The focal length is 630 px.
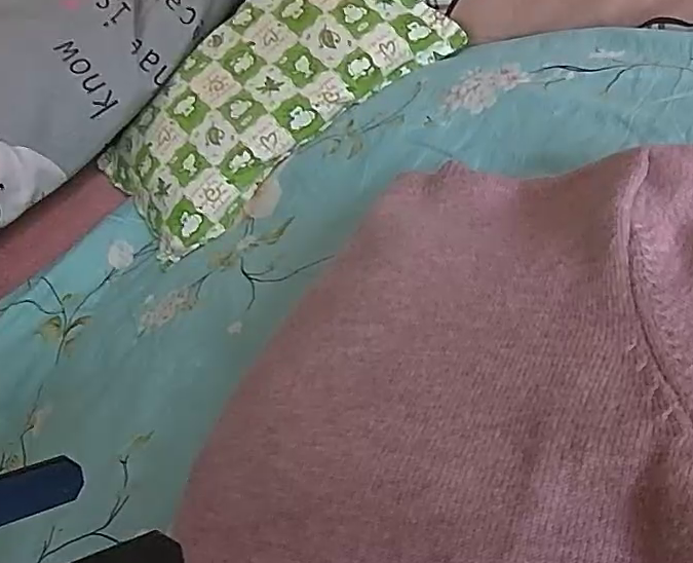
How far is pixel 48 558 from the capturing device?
12.69 inches

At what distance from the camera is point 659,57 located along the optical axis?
38.9cm

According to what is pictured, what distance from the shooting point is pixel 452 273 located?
0.825ft

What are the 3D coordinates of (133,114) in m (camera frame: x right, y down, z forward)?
(-0.220, -0.176, 0.606)

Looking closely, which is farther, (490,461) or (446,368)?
(446,368)

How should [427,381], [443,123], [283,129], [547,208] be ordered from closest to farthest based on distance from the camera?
[427,381], [547,208], [443,123], [283,129]

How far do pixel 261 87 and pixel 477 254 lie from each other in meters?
0.40

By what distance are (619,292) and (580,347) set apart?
0.090ft

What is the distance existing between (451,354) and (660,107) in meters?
0.24

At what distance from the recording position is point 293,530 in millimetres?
179

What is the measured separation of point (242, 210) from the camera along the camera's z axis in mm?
562

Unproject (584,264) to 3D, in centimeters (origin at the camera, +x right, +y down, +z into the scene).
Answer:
(8.5, -0.8, 21.8)

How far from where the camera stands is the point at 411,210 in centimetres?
31.7

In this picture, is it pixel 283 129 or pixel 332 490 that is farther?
pixel 283 129

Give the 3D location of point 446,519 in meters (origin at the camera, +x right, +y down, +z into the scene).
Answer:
(0.025, 0.061, 0.154)

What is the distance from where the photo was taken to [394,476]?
17.6 centimetres

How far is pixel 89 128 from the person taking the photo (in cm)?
56.8

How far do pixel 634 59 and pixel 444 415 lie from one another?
1.116ft

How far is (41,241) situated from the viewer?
2.018 feet

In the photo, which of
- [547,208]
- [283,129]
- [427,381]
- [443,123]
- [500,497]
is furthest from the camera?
[283,129]

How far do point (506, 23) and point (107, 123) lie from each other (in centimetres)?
37.7

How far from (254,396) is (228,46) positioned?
1.510 ft

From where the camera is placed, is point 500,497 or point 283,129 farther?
point 283,129
